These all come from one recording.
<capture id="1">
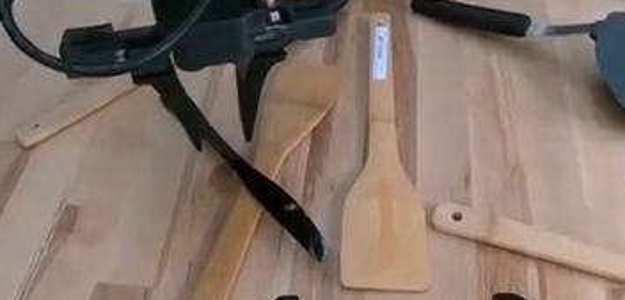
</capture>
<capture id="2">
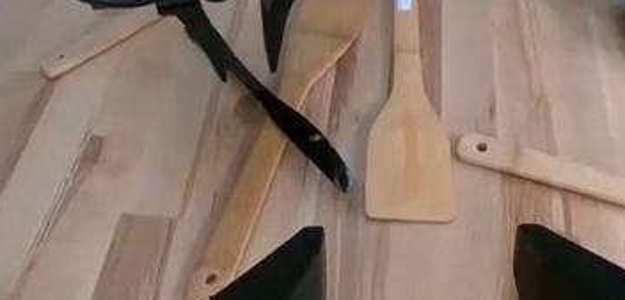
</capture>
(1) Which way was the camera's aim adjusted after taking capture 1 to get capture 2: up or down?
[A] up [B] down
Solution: B
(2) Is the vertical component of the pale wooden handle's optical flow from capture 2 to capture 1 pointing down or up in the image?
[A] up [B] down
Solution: B
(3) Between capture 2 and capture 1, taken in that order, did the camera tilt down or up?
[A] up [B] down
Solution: A
